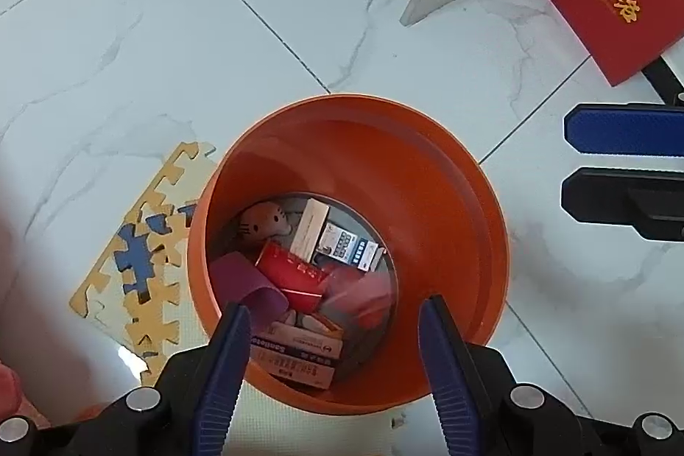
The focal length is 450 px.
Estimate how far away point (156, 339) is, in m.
0.522
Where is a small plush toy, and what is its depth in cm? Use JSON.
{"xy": [266, 220], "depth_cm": 54.0}
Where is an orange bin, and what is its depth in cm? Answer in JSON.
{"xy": [431, 150], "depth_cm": 35.2}
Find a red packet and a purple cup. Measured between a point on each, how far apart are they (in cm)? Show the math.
Red packet: at (289, 279), depth: about 52.1 cm
Purple cup: at (247, 283), depth: about 50.5 cm
Gap across the image: about 4.7 cm
Depth gap = 52.1 - 50.5 = 1.6 cm
Straight-line distance = sqrt(gap across the image^2 + depth gap^2) = sqrt(4.7^2 + 1.6^2) = 5.0 cm
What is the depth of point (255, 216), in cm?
53.9
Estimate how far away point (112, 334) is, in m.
0.549
